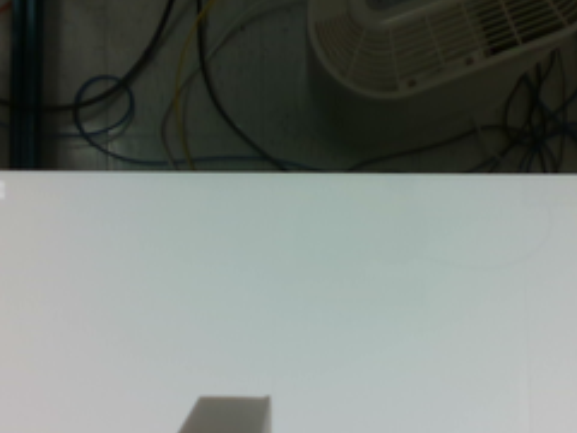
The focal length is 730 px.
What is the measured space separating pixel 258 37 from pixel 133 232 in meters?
1.048

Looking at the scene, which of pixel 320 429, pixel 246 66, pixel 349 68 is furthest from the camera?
pixel 246 66

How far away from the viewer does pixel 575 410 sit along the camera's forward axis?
1.437 ft

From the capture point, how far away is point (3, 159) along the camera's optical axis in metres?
1.450

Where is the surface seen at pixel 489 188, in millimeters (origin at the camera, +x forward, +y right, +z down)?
(447, 122, -17)

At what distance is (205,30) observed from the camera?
1.442 m

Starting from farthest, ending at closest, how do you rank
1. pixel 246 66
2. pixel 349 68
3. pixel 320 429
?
pixel 246 66 → pixel 349 68 → pixel 320 429

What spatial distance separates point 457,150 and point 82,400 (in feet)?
3.539

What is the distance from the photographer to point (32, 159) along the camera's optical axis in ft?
4.661

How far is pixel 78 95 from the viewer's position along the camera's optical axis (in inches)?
57.06

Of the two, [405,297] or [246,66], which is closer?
[405,297]

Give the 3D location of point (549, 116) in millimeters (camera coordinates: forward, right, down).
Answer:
(1400, 496, -190)

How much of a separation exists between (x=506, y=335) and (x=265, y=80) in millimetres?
1059

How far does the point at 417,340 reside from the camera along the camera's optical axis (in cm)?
44.3

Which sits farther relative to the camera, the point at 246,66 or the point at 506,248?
the point at 246,66

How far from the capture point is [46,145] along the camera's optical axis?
144.6cm

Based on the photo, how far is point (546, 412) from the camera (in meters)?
0.439

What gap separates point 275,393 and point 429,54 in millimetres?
665

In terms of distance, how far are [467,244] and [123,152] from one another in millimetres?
1090

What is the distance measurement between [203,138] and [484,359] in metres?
1.057

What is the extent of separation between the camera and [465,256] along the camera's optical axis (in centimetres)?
44.5

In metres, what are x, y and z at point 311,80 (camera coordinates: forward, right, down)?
(1.131, 0.035, -0.208)

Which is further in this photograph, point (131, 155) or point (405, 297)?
point (131, 155)
